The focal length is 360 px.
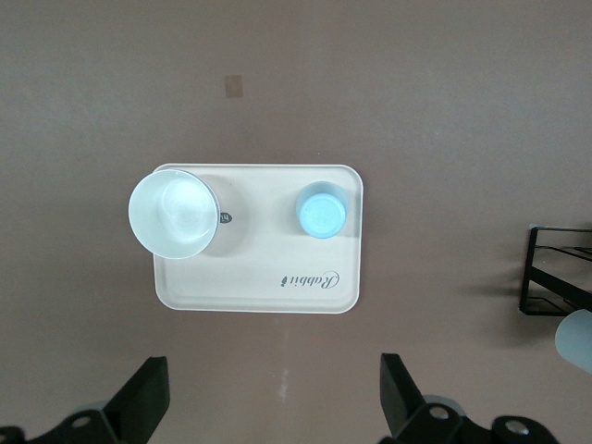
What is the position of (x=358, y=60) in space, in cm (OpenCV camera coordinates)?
(8.1, -22.4, 48.3)

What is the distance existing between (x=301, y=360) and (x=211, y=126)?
0.381m

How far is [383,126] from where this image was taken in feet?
1.631

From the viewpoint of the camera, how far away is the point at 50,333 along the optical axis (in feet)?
1.893

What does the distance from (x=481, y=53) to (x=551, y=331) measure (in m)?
0.421

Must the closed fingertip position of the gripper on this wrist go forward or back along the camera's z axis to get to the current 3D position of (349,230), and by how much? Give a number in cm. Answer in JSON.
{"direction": "forward", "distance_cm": 36.0}

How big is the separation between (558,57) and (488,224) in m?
0.235

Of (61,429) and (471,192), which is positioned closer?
(61,429)

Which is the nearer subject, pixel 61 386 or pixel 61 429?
pixel 61 429

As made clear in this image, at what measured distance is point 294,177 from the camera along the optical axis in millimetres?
514

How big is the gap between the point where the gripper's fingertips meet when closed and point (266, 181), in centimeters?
37.6

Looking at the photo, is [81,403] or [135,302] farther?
[81,403]

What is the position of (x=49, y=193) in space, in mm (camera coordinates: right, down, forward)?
(-376, -49, 535)

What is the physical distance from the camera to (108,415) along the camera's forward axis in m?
0.112

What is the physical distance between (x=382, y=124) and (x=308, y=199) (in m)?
0.163

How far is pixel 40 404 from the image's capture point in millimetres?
602

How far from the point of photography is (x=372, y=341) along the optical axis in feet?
1.822

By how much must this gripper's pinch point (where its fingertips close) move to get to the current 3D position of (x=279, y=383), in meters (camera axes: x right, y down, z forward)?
(-0.020, 0.191, 0.411)

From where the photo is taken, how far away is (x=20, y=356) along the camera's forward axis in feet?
1.926

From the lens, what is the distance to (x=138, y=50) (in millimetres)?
493

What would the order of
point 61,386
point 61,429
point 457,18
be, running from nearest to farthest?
point 61,429 < point 457,18 < point 61,386

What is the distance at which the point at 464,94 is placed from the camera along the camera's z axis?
48.5 cm

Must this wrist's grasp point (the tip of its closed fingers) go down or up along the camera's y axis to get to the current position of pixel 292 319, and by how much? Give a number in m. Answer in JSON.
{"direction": "down", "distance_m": 0.082}

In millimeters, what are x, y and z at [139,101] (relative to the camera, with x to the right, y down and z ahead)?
(-226, -177, 505)

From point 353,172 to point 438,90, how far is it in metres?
0.159

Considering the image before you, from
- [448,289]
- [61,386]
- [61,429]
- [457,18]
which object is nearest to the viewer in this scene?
[61,429]

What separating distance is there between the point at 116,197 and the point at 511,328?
2.062 ft
